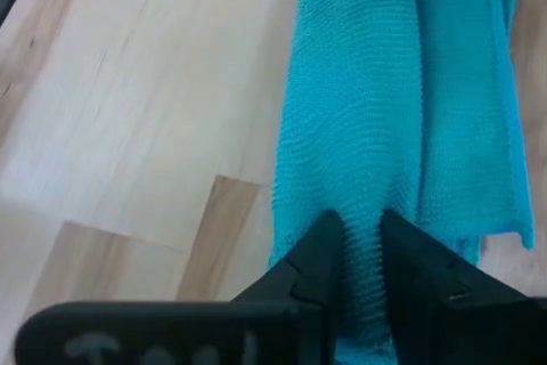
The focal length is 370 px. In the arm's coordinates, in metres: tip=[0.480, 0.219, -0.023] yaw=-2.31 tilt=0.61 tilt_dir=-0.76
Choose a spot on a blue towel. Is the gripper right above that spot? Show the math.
Blue towel: at (401, 142)
Spot straight below the gripper: (355, 224)
Gap right in the picture ~ 0.011 m
Gap up in the picture ~ 0.021 m
Picture right, in the arm's axes = (cos(yaw), sin(yaw)) = (cos(-2.31), sin(-2.31)) = (-0.674, -0.739)
Picture up, in the arm's axes = (-sin(yaw), cos(yaw)) = (0.739, -0.674)
Move = gap right * picture right + gap up * picture up = 0.011 * (-0.674, -0.739) + 0.021 * (0.739, -0.674) = (0.008, -0.022) m
Target = tip + move = (0.480, 0.219) + (0.008, -0.022) = (0.488, 0.197) m
Distance to move = sqrt(0.008**2 + (-0.022)**2) = 0.023 m
Lined up (within 0.02 m)? 0.023 >= 0.02, so no
